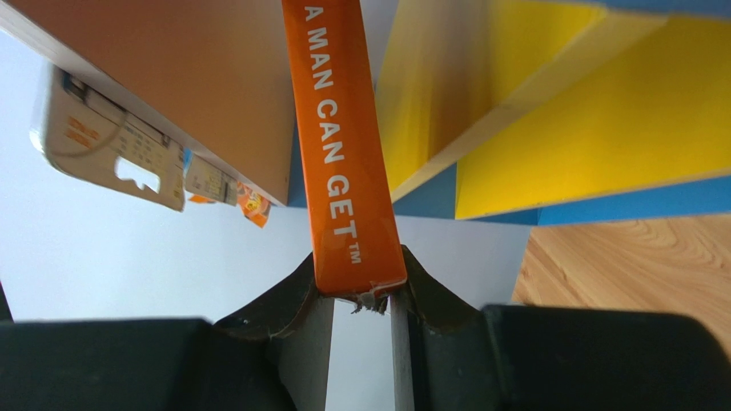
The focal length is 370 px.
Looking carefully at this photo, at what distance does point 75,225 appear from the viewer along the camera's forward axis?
0.64 metres

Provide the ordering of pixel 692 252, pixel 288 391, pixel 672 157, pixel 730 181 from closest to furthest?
pixel 288 391 → pixel 672 157 → pixel 730 181 → pixel 692 252

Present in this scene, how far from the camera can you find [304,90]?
111 mm

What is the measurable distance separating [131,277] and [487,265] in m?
0.67

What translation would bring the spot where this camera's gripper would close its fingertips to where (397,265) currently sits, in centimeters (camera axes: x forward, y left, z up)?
(-4.8, -1.1, 0.0)

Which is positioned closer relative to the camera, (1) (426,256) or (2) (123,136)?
(2) (123,136)

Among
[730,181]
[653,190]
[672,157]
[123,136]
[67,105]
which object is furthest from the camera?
[653,190]

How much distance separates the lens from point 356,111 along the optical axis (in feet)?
0.36

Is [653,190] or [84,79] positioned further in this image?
[653,190]

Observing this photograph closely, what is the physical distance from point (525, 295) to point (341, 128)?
598 mm

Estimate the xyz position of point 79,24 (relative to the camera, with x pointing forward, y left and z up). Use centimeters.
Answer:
(9.8, 7.5, 4.8)

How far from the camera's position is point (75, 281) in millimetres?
681

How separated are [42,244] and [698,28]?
88.7cm

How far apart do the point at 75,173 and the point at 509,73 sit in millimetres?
137

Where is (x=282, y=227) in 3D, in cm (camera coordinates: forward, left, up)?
(65.5, 13.8, -4.1)

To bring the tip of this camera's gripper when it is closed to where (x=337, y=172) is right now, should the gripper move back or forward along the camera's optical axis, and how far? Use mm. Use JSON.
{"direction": "back", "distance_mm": 43}

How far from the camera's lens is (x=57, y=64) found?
0.10 meters

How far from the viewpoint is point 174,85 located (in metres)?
0.16

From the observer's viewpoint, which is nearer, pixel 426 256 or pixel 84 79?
pixel 84 79

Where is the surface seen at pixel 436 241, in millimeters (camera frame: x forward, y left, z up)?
(670, -137, -68)

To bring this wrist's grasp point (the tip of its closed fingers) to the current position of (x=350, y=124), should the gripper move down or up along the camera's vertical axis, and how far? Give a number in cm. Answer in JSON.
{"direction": "up", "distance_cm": 4.1}

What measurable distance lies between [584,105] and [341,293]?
262 mm

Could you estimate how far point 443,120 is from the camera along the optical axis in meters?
0.17

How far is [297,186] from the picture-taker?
1.779 ft

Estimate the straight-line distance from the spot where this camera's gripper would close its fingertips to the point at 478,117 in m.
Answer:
0.07

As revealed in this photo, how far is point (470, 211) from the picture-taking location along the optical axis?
1.622 ft

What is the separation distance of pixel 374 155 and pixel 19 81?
0.71m
